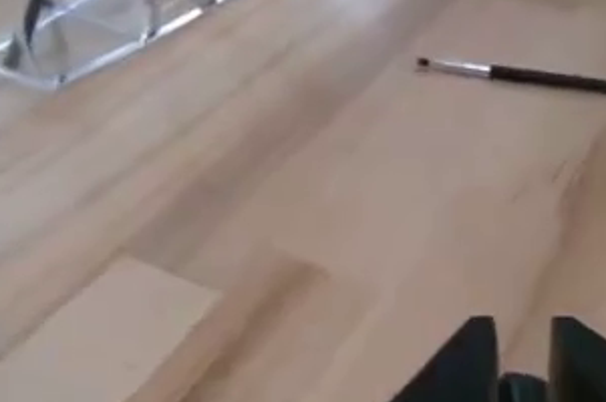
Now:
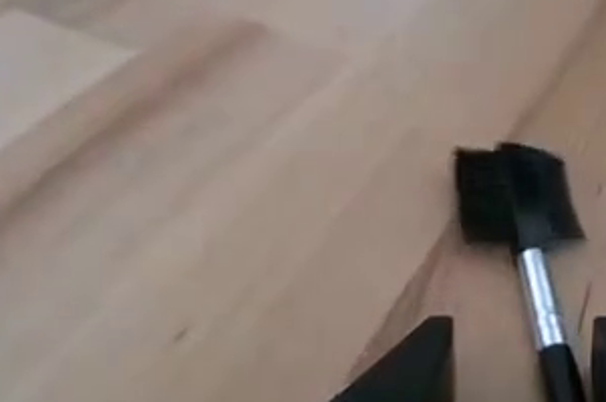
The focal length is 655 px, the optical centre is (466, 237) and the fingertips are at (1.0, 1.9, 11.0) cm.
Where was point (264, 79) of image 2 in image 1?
[317, 318]
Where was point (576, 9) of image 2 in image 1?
[545, 233]
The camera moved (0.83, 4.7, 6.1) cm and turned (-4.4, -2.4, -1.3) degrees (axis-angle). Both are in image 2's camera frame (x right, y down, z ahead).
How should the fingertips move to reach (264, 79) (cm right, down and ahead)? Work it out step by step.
Same point in image 1: (317, 318)
Lens distortion: small
Corrected for the turn = (317, 318) rotated by (4.4, 2.4, 1.3) degrees = (345, 264)
Shift in y = 264 - 79 = 185 px
Pixels from centre = 264 - 237 = 27 px
Depth = (focal length * move down - pixels from centre * move ahead) / shift = (655 * 4.7 - 27 * 6.1) / 185 = (3078.5 - 164.7) / 185 = 2913.8 / 185 = 15.8 cm
Right of the camera = (x - centre x) * depth / focal length = (264 - 466) * 15.8 / 655 = -4.9 cm
Down from the camera = (y - centre y) * depth / focal length = (79 - 237) * 15.8 / 655 = -3.8 cm
From the fingertips = (right, down, depth) - fingertips = (-4.9, -3.8, 15.8) - (1.0, 1.9, 11.0) = (-5.9, -5.7, 4.8) cm
If I closed now, would that point be between the fingertips? no
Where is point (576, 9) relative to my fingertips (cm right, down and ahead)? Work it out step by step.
Same point in image 1: (545, 233)
Lens distortion: small
Corrected for the turn = (545, 233) rotated by (4.4, 2.4, 1.3) degrees = (574, 185)
Shift in y = 185 - 9 = 176 px
Pixels from centre = 185 - 237 = -52 px
Depth = (focal length * move down - pixels from centre * move ahead) / shift = (655 * 4.7 - (-52) * 6.1) / 176 = (3078.5 - (-317.2)) / 176 = 3395.7 / 176 = 19.3 cm
Right of the camera = (x - centre x) * depth / focal length = (576 - 466) * 19.3 / 655 = 3.2 cm
Down from the camera = (y - centre y) * depth / focal length = (9 - 237) * 19.3 / 655 = -6.7 cm
From the fingertips = (right, down, depth) - fingertips = (3.2, -6.7, 19.3) - (1.0, 1.9, 11.0) = (2.2, -8.6, 8.3) cm
If I closed now, would that point be between the fingertips? no
